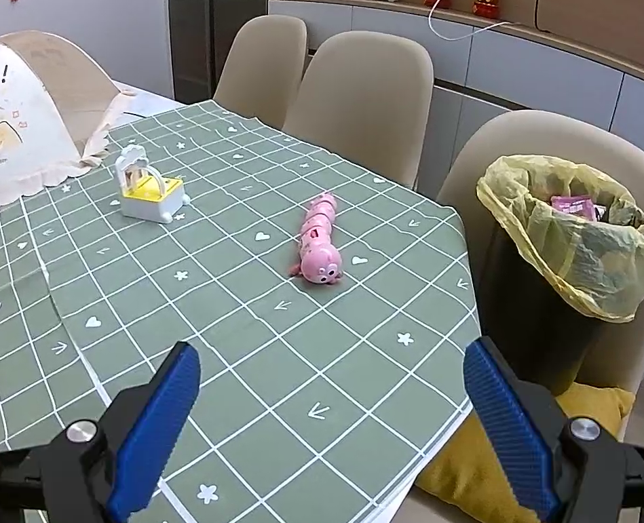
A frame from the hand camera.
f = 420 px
is the spot at pixel (391,240) more distant from the lens than the spot at pixel (271,387)
A) Yes
B) No

A

How far does the camera sit from the pink caterpillar toy at (319,244)?
A) 75.3 cm
B) 38.1 cm
C) 148.9 cm

B

In this picture, how far from the camera is the yellow bag at (572,244)?
A) 19.3 cm
B) 36.8 cm

B

